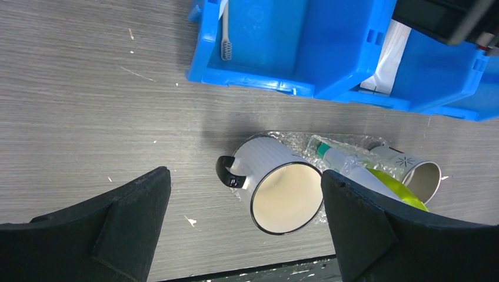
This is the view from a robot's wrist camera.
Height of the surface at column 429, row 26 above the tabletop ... 13.6 cm
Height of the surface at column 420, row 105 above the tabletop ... 7.1 cm
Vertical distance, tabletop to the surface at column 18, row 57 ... 0.0 cm
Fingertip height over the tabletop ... 17.8 cm
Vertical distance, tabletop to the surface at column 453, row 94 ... 10.5 cm
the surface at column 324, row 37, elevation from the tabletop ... 5.6 cm
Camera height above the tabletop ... 30.6 cm
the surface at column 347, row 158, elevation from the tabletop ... 8.0 cm
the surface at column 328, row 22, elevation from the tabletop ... 5.6 cm
